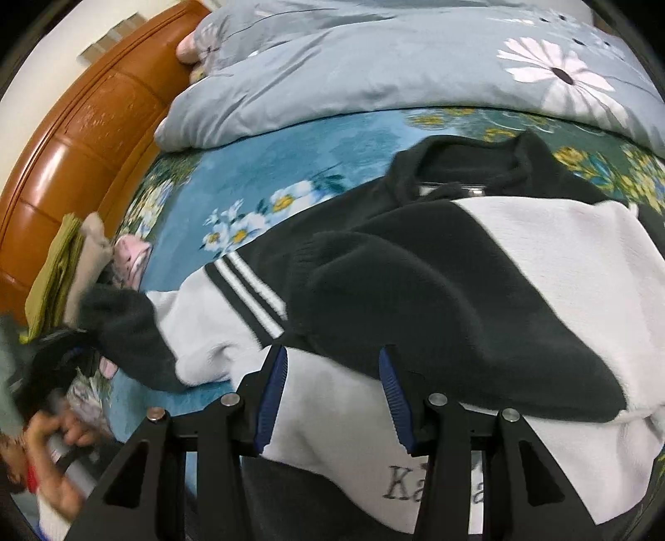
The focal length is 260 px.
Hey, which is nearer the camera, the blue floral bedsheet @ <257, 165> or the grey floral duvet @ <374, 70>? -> The grey floral duvet
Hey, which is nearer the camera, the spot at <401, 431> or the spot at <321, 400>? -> The spot at <401, 431>
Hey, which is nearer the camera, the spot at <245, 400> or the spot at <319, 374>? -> The spot at <245, 400>
